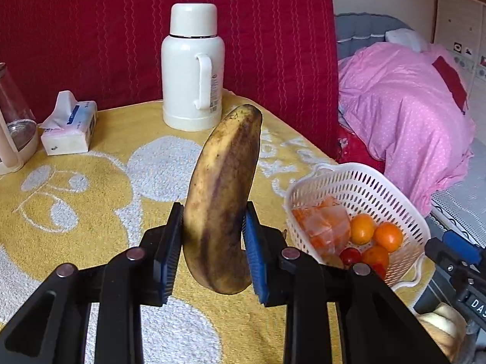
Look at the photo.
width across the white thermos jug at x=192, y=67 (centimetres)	12
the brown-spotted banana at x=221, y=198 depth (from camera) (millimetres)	103
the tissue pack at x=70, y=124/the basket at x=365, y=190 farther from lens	tissue pack
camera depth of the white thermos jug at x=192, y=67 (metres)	0.39
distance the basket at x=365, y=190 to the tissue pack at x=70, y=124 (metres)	0.49
